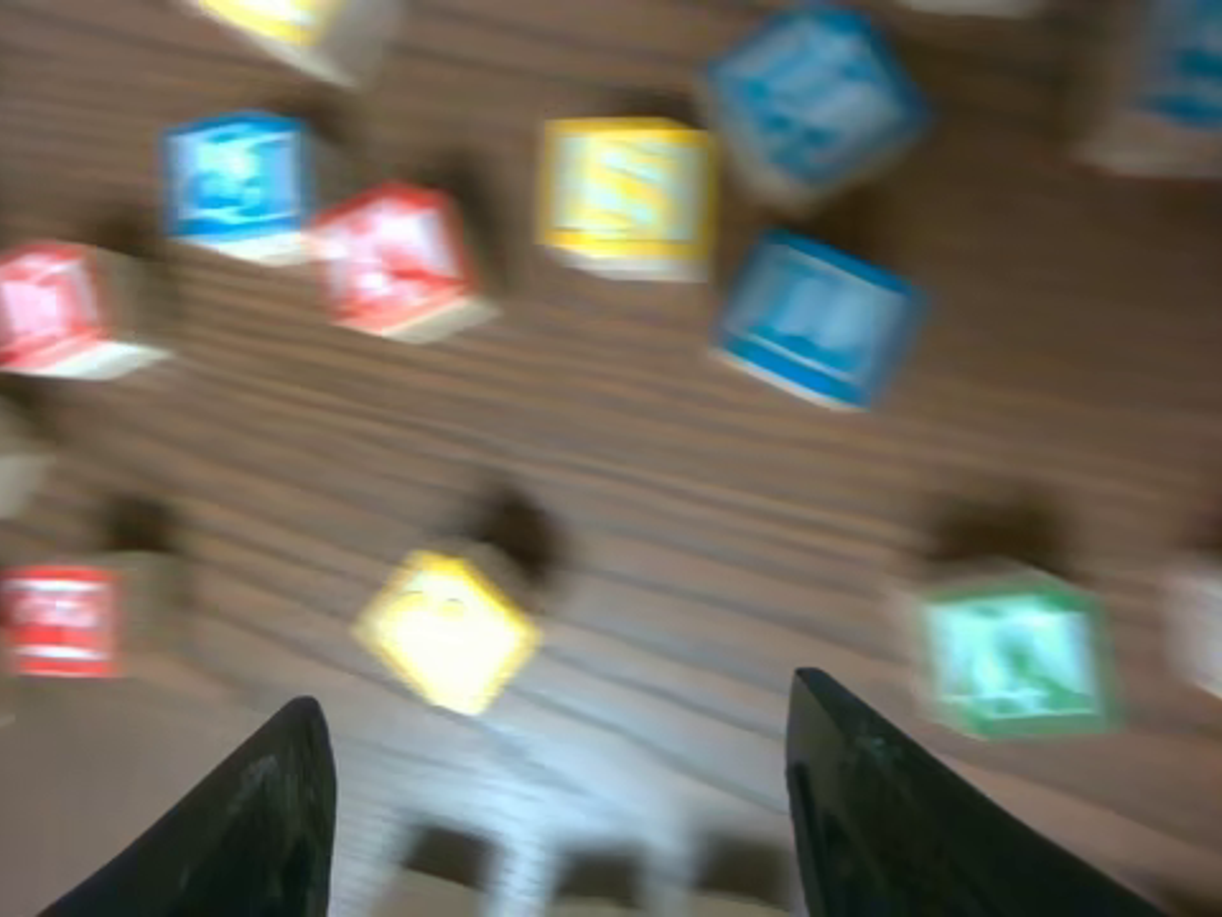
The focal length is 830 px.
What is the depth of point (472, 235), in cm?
23.1
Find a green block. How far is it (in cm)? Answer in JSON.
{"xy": [1011, 625], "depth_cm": 17.5}
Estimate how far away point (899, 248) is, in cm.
20.7
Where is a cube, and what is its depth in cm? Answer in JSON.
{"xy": [813, 103], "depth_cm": 18.2}
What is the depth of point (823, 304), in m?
0.183
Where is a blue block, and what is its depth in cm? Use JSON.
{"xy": [826, 317], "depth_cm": 18.3}
